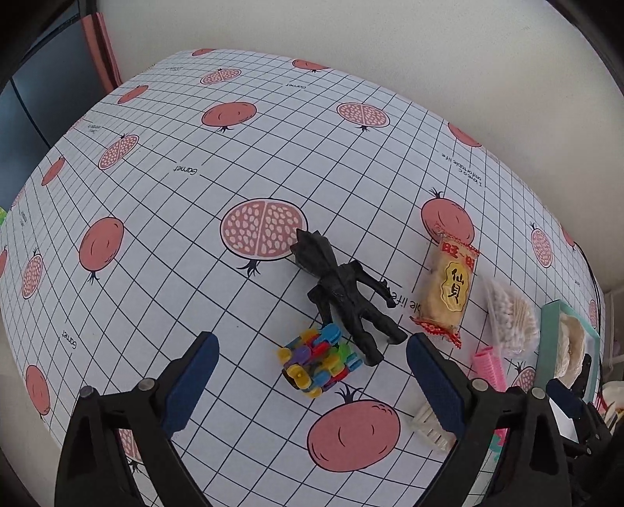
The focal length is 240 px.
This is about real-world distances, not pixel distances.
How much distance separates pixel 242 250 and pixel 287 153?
11.3cm

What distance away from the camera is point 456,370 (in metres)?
0.072

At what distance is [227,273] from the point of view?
0.174 m

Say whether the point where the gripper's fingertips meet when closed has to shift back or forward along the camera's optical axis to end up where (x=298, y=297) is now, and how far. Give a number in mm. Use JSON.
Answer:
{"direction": "forward", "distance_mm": 42}

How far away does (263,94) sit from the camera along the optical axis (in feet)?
0.857

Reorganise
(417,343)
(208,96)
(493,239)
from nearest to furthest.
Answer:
1. (417,343)
2. (493,239)
3. (208,96)

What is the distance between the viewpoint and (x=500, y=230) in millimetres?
220

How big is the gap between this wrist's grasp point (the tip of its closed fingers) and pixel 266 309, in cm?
4.9

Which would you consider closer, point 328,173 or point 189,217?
point 189,217

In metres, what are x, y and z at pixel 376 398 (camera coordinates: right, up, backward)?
(0.048, -0.095, -0.151)

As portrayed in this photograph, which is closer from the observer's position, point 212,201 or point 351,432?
point 351,432

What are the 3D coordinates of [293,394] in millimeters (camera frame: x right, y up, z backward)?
(-12, -87, -148)

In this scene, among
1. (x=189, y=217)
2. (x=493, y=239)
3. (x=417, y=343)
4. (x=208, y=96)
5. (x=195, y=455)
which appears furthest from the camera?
(x=208, y=96)

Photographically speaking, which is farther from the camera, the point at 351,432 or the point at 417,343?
the point at 351,432

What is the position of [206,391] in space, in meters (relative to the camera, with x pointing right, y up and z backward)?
(-0.074, -0.088, -0.142)

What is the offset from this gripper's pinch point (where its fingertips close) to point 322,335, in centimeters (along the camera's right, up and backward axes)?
(0.7, -0.3, -0.1)

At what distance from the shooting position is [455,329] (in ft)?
0.496

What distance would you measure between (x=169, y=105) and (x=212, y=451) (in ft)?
1.376

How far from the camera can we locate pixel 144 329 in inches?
5.96

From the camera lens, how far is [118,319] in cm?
15.0

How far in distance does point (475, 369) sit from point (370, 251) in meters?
0.145

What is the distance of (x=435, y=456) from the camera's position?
13.4cm

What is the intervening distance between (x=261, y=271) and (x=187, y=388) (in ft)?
0.372

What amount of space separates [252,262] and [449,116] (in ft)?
1.467

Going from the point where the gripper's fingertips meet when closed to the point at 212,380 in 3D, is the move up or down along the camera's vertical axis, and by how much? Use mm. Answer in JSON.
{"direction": "down", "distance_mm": 45}

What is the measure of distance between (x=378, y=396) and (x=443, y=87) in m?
0.490

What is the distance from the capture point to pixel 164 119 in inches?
9.28
